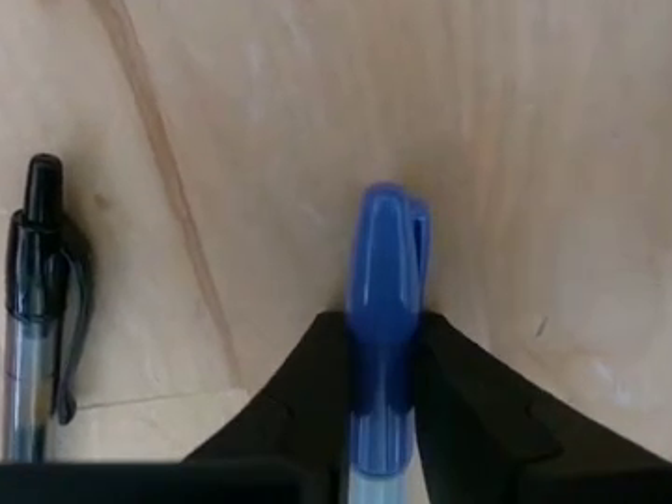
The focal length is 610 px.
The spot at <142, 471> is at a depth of 35 mm.
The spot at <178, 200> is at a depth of 99 mm.
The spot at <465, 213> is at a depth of 98 mm.
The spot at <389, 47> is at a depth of 87 mm.
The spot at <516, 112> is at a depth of 90 mm.
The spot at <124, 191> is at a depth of 99 mm.
